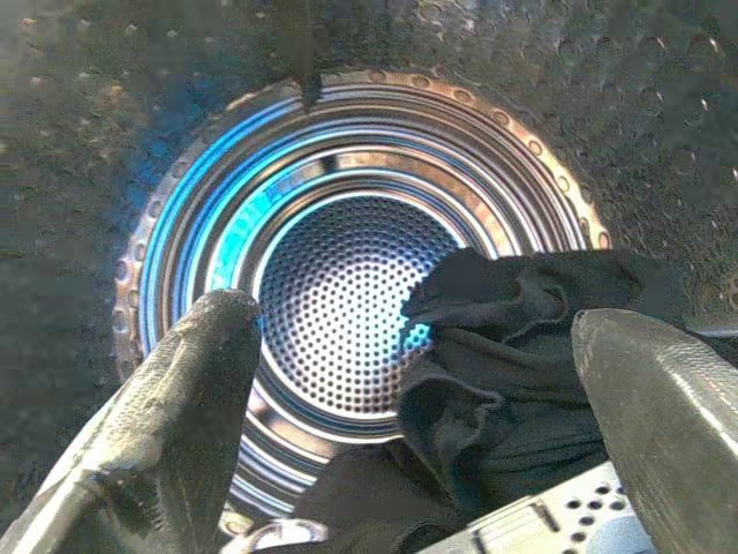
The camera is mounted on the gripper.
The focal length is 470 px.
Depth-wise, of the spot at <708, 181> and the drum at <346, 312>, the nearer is the spot at <708, 181>.
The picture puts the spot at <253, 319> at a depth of 91 millimetres.
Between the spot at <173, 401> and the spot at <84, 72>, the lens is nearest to the spot at <173, 401>.
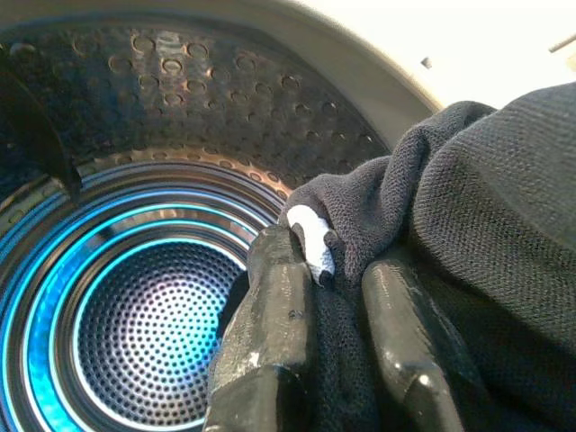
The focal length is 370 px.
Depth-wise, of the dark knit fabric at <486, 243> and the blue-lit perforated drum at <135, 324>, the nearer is the dark knit fabric.
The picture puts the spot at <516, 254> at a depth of 72 millimetres.
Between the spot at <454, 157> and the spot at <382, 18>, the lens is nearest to the spot at <454, 157>.
